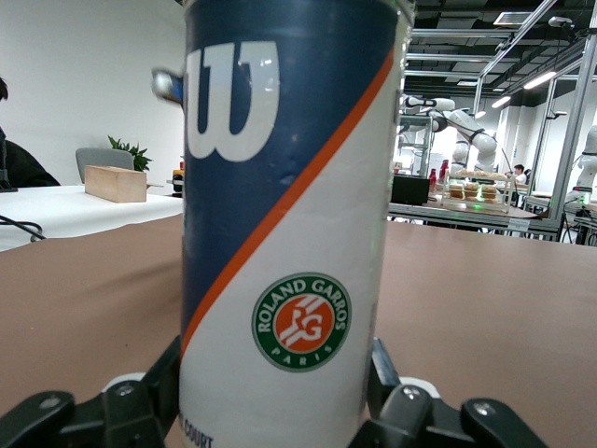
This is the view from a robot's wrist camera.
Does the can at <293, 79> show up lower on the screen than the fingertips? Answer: No.
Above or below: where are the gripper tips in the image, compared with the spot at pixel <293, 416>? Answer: Above.
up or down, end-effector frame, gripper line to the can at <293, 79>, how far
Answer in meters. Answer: Up by 0.105 m.
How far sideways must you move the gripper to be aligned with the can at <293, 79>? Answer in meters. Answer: Right by 0.008 m.
